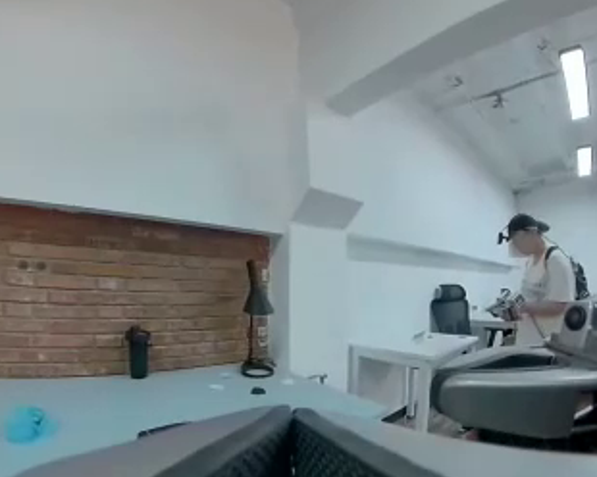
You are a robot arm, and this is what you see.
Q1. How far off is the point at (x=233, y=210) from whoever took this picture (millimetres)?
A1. approximately 1332 millimetres

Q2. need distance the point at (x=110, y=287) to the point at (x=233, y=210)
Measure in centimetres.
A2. approximately 63.8 centimetres

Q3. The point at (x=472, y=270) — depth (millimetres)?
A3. approximately 3550 millimetres

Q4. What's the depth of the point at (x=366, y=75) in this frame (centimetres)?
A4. approximately 129.5 centimetres

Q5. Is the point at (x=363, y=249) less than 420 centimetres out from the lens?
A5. yep

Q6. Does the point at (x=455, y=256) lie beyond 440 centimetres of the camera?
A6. nope

